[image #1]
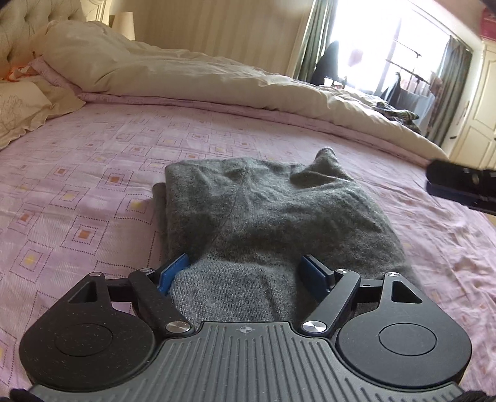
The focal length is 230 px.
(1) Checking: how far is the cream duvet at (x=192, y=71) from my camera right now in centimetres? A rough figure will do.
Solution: Looks like 50 cm.
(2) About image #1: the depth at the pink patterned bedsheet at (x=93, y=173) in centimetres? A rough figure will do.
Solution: 23 cm or so.
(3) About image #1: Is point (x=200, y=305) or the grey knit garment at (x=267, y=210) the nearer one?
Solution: Point (x=200, y=305) is closer.
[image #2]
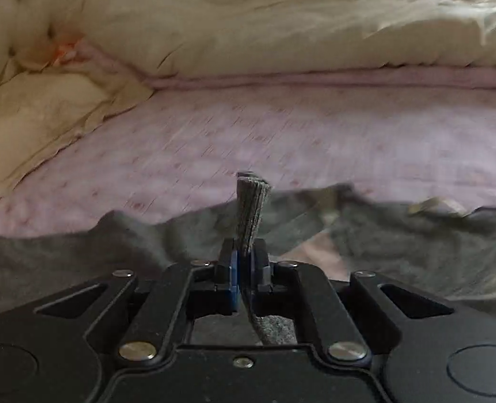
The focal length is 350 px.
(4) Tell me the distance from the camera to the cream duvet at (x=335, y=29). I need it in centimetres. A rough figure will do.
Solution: Around 53 cm.
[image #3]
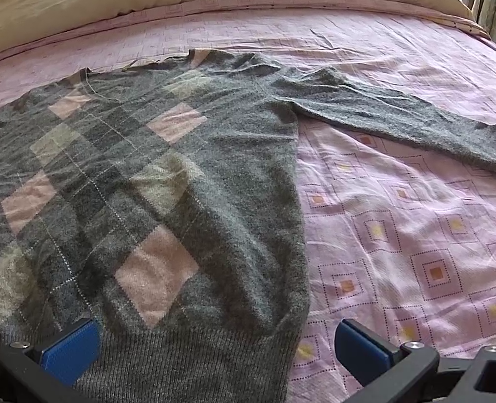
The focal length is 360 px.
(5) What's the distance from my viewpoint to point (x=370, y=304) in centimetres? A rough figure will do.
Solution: Roughly 24 cm.
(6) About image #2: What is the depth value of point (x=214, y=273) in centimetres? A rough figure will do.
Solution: Roughly 10 cm.
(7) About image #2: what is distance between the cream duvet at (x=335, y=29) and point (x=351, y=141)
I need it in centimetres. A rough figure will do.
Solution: My estimate is 25 cm.
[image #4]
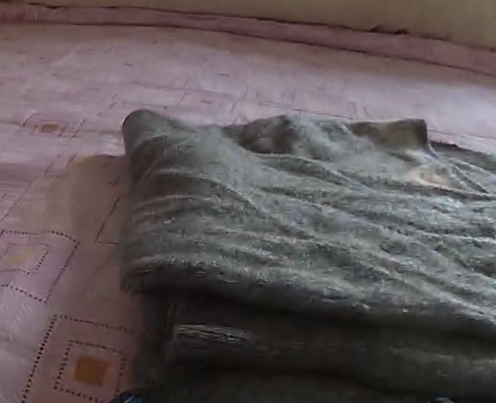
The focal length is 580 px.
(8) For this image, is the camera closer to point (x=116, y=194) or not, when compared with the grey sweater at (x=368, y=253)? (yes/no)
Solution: no
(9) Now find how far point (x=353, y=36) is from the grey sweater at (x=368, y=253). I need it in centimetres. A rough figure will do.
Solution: I get 49 cm.
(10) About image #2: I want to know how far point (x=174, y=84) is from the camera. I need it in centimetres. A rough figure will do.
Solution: I'd estimate 70 cm.
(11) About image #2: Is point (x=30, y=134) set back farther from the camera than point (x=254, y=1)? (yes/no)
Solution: no
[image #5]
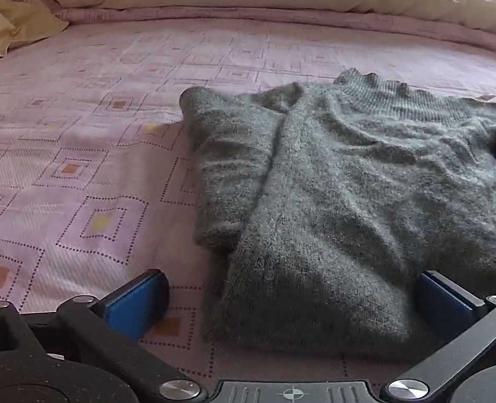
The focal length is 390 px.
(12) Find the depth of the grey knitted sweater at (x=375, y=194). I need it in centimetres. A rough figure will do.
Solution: I'd estimate 17 cm.
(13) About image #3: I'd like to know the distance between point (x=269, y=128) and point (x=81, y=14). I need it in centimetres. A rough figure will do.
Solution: That's roughly 63 cm.
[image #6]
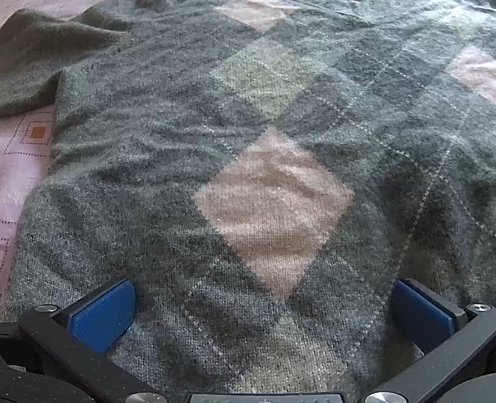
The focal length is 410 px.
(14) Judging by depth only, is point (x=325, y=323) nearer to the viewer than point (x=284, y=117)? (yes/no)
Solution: yes
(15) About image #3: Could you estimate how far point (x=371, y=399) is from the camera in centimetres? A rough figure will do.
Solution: 6 cm.
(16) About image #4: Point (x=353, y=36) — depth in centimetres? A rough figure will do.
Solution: It's roughly 63 cm from the lens.
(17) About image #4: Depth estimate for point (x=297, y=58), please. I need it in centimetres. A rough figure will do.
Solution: I'd say 56 cm.
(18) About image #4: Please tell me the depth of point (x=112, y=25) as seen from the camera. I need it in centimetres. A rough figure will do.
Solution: Its depth is about 62 cm.
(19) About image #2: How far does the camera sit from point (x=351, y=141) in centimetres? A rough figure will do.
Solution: Its depth is about 42 cm.
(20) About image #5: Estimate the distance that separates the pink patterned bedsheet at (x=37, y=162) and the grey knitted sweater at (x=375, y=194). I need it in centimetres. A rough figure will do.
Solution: That's roughly 20 cm.
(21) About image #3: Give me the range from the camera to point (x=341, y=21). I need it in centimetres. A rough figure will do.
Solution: 70 cm, roughly.
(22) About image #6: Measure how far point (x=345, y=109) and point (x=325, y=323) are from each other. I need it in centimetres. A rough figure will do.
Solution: Around 12 cm, point to point.
